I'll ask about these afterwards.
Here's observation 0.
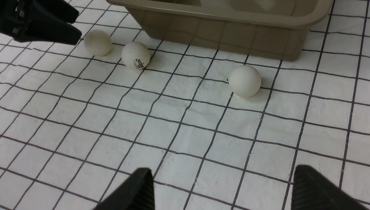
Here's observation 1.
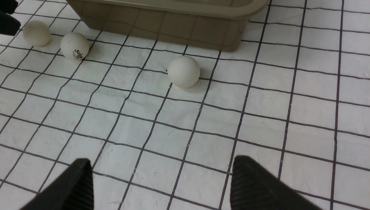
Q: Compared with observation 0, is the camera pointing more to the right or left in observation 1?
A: right
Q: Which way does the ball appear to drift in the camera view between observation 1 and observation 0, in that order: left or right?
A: right
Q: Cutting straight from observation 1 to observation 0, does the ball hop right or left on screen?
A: right
